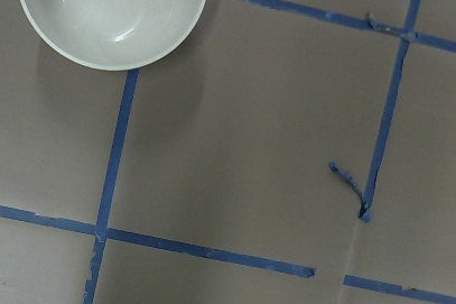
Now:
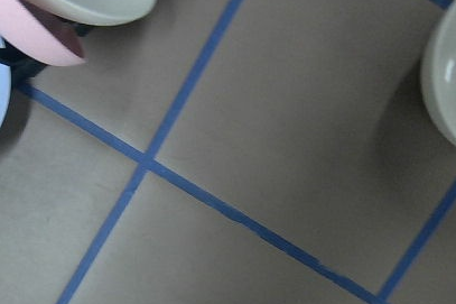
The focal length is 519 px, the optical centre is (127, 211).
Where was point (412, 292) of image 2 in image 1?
[126, 210]
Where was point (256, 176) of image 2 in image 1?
out of view
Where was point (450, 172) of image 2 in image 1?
[113, 93]
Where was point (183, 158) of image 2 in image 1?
out of view
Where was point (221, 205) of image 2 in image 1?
out of view
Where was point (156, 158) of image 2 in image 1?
out of view
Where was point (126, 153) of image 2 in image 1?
out of view
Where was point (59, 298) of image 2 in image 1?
out of view
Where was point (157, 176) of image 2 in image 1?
out of view
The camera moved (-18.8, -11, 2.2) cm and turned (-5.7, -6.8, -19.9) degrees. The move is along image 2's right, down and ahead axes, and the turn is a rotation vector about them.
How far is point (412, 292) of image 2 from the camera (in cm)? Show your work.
In image 1: (126, 210)
Lens distortion: small
Corrected for the turn = (126, 210) rotated by (5.7, 6.8, 19.9) degrees = (196, 169)
Disparity in x = 196 - 412 = -216 px
Pixels from centre = 196 - 127 = 69 px
Depth = (focal length * move right - pixels from centre * move ahead) / disparity = (519 * (-18.8) - 69 * 2.2) / (-216) = (-9757.2 - 151.8) / (-216) = -9909 / (-216) = 45.9 cm
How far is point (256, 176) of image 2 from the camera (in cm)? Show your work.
In image 1: out of view, so can't triangulate
Depth by eye ≈ 45.9 cm
